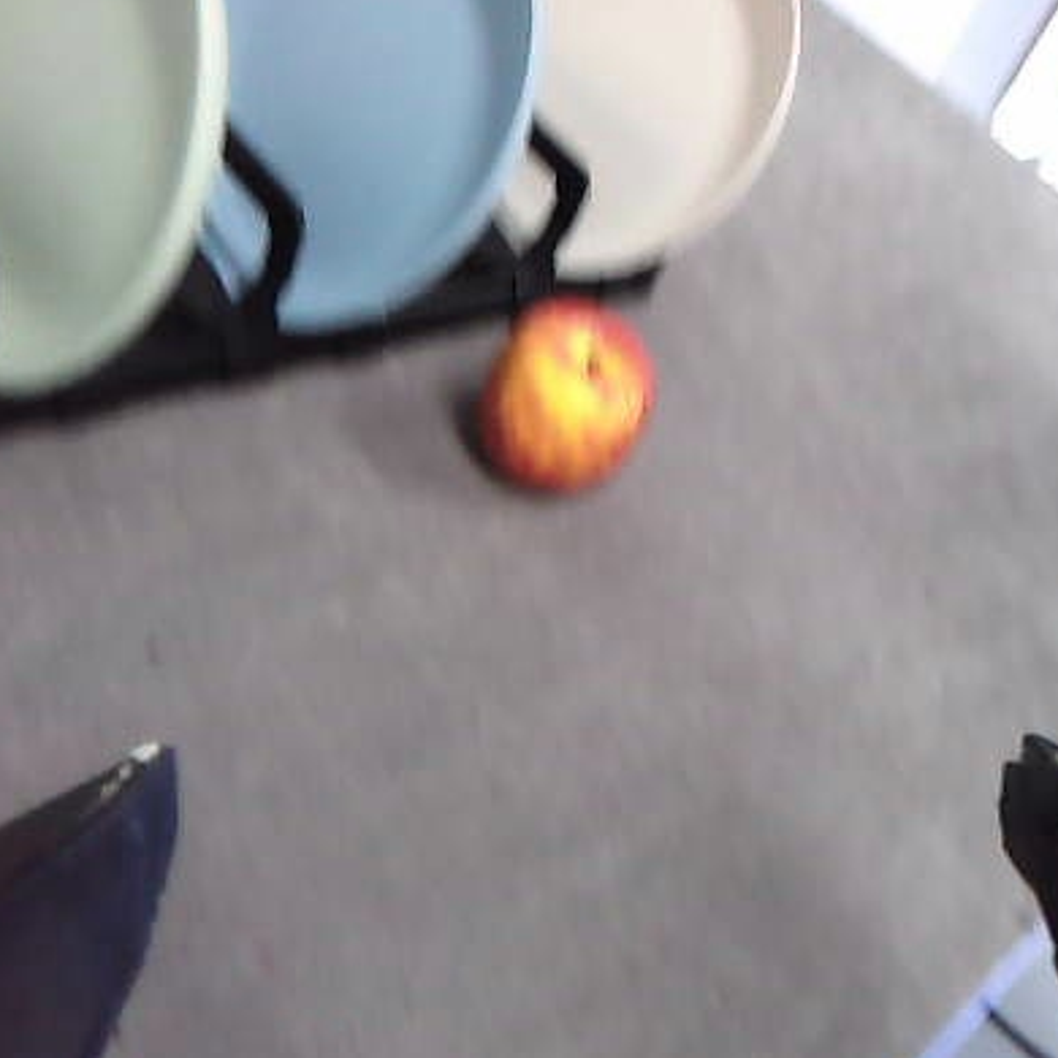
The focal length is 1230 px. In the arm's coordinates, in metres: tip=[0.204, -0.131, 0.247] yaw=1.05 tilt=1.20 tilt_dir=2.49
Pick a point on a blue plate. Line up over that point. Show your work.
Blue plate: pixel (375, 101)
Where the gripper would land: below the picture
Error right in the picture ≈ -0.053 m
Error up in the picture ≈ 0.422 m
Picture right, in the arm's axes = (cos(yaw), sin(yaw)) = (cos(1.05), sin(1.05)) = (0.498, 0.867)
Picture up, in the arm's axes = (-sin(yaw), cos(yaw)) = (-0.867, 0.498)
Move = error right * picture right + error up * picture up = -0.053 * (0.498, 0.867) + 0.422 * (-0.867, 0.498) = (-0.392, 0.164) m
New position = tip + move = (0.204, -0.131) + (-0.392, 0.164) = (-0.188, 0.033) m
Length of the move = sqrt((-0.392)^2 + 0.164^2) = 0.425 m
Already lined up (within 0.02 m)? 0.425 >= 0.02, so no
